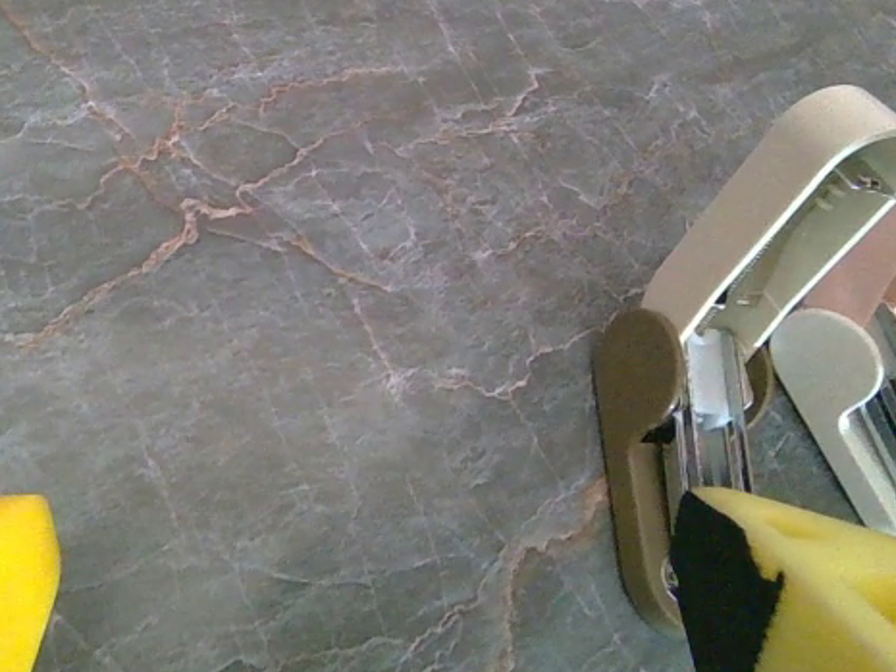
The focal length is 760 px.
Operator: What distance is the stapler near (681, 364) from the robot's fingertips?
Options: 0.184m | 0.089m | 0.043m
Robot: 0.089m
